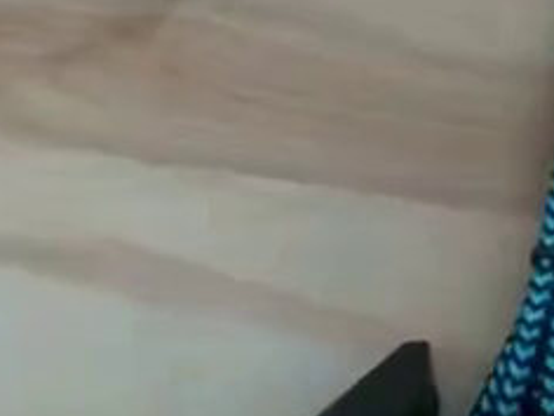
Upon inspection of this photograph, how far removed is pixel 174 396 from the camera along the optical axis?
0.108 m

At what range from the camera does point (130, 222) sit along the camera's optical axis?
4.53 inches

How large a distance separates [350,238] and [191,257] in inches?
0.90

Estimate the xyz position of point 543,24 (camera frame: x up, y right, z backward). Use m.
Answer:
(0.029, 0.041, -0.114)

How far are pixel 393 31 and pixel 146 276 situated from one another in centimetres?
5.2

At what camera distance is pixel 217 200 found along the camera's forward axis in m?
0.114

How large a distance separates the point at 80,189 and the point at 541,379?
7.0 cm

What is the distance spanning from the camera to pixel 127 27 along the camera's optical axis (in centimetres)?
12.3

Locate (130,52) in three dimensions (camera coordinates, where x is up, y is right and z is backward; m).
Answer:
(0.023, -0.021, -0.121)

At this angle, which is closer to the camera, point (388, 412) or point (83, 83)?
point (388, 412)

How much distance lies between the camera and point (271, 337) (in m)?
0.108

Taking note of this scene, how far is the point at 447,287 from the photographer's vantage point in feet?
0.349

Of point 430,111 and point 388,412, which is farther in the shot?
point 430,111

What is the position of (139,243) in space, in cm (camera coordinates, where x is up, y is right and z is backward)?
(-0.5, -1.9, -11.4)

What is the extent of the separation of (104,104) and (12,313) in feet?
0.107

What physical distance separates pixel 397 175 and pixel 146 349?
0.043m

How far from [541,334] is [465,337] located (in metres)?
0.016

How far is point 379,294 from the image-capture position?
0.107 meters

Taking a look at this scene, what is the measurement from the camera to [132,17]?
0.123 m

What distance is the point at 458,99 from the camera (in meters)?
0.113

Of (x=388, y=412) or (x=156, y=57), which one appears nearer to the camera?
(x=388, y=412)
